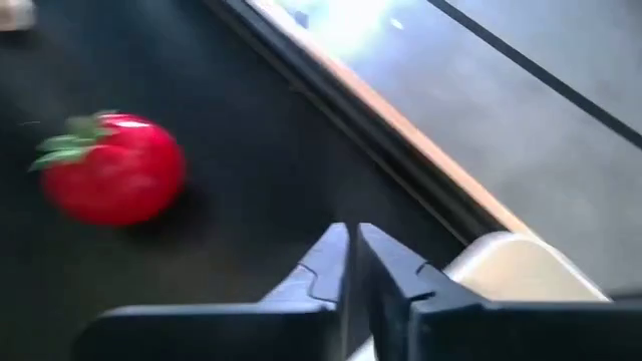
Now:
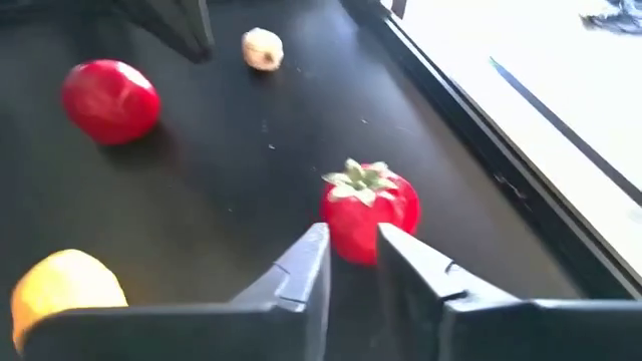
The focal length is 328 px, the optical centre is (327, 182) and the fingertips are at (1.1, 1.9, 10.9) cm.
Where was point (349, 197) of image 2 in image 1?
[57, 159]
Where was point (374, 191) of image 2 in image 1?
[94, 143]
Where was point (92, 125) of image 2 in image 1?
out of view
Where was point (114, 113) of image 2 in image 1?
out of view
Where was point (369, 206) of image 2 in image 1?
[83, 162]
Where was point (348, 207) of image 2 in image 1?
[61, 170]
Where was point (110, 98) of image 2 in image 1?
out of view
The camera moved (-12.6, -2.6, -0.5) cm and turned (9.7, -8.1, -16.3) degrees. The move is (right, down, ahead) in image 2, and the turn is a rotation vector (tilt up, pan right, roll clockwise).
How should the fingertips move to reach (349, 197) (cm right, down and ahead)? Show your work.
Same point in image 1: (57, 159)
Lens distortion: small
Corrected for the turn = (57, 159) rotated by (-9.7, 8.1, 16.3) degrees = (137, 153)
Shift in x = 137 - 349 = -212 px
Pixels from centre = 137 - 327 = -190 px
Depth = (focal length * move right - pixels from centre * move ahead) / shift = (328 * (-12.6) - (-190) * (-0.5)) / (-212) = (-4132.8 - 95) / (-212) = -4227.8 / (-212) = 19.9 cm
Right of the camera = (x - centre x) * depth / focal length = (349 - 327) * 19.9 / 328 = 1.3 cm
Down from the camera = (y - centre y) * depth / focal length = (197 - 182) * 19.9 / 328 = 0.9 cm
From the fingertips = (right, down, depth) - fingertips = (1.3, 0.9, 19.9) - (1.1, 1.9, 10.9) = (0.2, -1.0, 9.0) cm
If I closed now, would that point be between the fingertips? no
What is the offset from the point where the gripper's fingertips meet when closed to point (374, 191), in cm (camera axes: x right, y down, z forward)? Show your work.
Same point in image 1: (94, 143)
Lens distortion: small
Corrected for the turn = (94, 143) rotated by (-9.7, 8.1, 16.3) degrees = (171, 148)
Shift in x = 171 - 374 = -203 px
Pixels from centre = 171 - 327 = -156 px
Depth = (focal length * move right - pixels from centre * move ahead) / shift = (328 * (-12.6) - (-156) * (-0.5)) / (-203) = (-4132.8 - 78) / (-203) = -4210.8 / (-203) = 20.7 cm
Right of the camera = (x - centre x) * depth / focal length = (374 - 327) * 20.7 / 328 = 3.0 cm
Down from the camera = (y - centre y) * depth / focal length = (191 - 182) * 20.7 / 328 = 0.6 cm
From the fingertips = (right, down, depth) - fingertips = (3.0, 0.6, 20.7) - (1.1, 1.9, 10.9) = (1.9, -1.3, 9.8) cm
If I closed now, would that point be between the fingertips? no
